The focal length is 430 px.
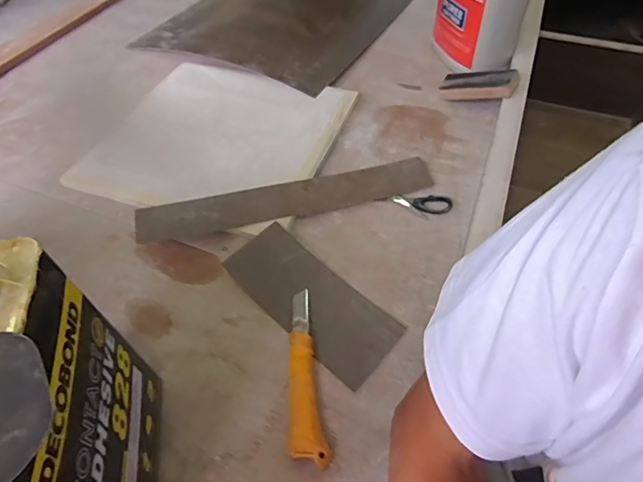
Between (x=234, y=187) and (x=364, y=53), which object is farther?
(x=364, y=53)

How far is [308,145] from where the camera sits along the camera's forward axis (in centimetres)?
67.3

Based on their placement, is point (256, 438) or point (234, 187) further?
point (234, 187)

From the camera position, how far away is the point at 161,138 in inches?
27.54

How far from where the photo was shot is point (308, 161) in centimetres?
65.6

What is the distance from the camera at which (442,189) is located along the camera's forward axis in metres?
0.618

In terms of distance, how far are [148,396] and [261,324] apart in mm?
137

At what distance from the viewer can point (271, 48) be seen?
817 mm

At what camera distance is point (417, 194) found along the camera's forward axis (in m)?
0.613

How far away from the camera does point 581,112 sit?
1235 millimetres

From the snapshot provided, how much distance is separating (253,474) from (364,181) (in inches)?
15.29

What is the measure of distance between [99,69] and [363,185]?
610mm

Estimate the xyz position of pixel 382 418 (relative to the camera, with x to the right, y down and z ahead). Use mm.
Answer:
(62, 177, 446)

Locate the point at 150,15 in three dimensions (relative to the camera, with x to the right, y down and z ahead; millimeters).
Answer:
(-423, -559, 1048)

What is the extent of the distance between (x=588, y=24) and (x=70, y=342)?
4.826 ft

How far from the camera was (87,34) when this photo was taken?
958 millimetres

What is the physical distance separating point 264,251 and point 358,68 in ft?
1.501

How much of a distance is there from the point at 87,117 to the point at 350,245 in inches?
20.60

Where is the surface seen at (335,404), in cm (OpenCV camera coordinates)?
(1.5, 16.6, 45.4)

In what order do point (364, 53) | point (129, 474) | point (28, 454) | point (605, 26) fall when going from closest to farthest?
1. point (28, 454)
2. point (129, 474)
3. point (364, 53)
4. point (605, 26)

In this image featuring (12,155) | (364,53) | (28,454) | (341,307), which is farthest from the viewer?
(364,53)

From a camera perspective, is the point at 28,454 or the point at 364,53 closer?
the point at 28,454

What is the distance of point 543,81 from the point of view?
4.031ft
